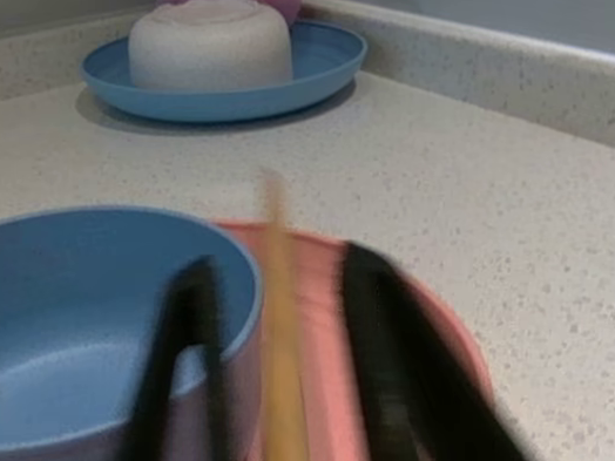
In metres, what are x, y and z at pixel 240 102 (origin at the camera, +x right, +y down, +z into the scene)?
(-0.043, -0.076, 0.465)

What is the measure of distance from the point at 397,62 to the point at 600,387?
0.346 meters

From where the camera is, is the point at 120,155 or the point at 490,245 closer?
the point at 490,245

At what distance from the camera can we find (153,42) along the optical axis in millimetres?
481

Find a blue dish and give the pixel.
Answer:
(323, 66)

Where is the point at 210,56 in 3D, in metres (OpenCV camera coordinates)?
(-0.061, -0.105, 0.471)

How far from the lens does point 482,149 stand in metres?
0.437

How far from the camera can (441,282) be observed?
312mm

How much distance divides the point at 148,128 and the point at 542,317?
11.50 inches

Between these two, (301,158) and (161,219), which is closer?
(161,219)

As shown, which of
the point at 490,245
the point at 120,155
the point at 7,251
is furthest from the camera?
the point at 120,155

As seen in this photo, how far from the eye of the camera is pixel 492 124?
0.471m

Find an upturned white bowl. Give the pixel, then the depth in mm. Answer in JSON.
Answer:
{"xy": [208, 45], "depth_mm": 471}

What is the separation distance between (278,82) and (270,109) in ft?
0.106

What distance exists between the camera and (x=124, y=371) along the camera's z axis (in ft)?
0.783

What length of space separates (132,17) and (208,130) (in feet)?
0.606

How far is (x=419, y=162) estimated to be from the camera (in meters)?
0.422

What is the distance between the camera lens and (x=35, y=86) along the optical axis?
569 mm

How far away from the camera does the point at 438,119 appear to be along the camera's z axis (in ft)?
1.585
